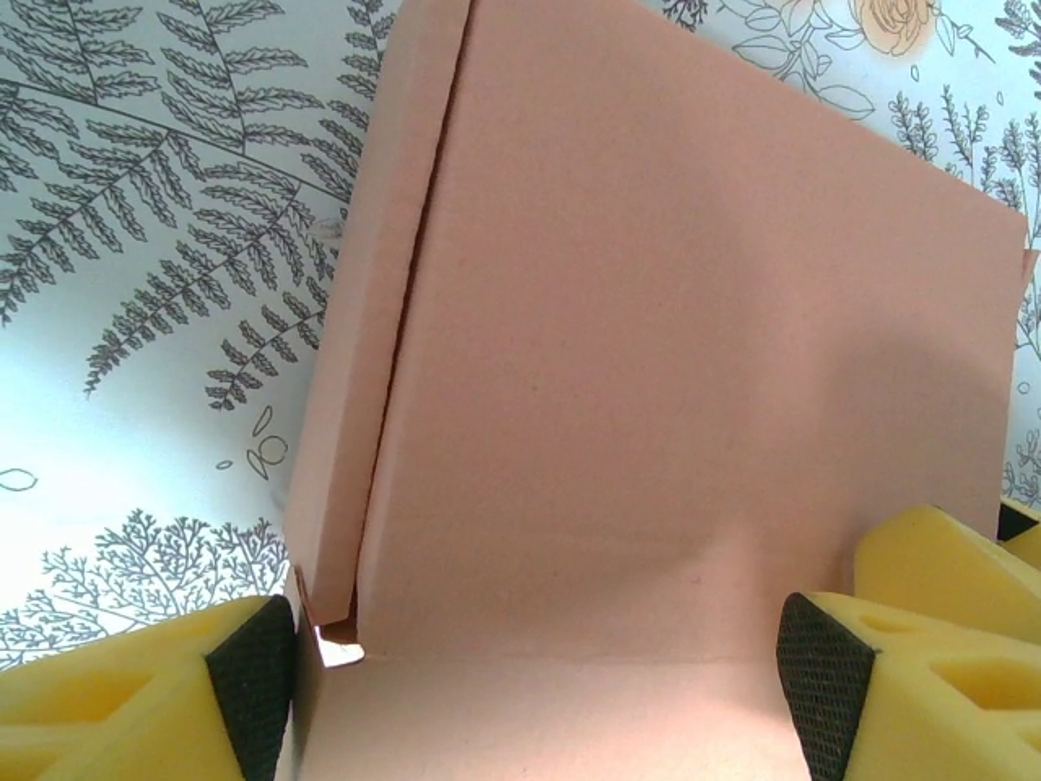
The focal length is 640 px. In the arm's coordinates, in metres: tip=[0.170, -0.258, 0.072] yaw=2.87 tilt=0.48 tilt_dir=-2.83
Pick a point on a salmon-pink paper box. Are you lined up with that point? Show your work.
Salmon-pink paper box: pixel (683, 407)
Spot straight below the gripper: (538, 623)
Error right in the picture: about 0.030 m
Error up in the picture: about 0.028 m
Picture right, in the arm's axes = (cos(yaw), sin(yaw)) = (cos(2.87), sin(2.87)) = (-0.963, 0.268)
Picture up, in the arm's axes = (-sin(yaw), cos(yaw)) = (-0.268, -0.963)
Move = error right * picture right + error up * picture up = 0.030 * (-0.963, 0.268) + 0.028 * (-0.268, -0.963) = (-0.036, -0.019) m
Goal = tip + move = (0.170, -0.258) + (-0.036, -0.019) = (0.134, -0.277) m
Length of the move = sqrt((-0.036)^2 + (-0.019)^2) = 0.041 m
Lined up (within 0.02 m)? 0.041 >= 0.02, so no
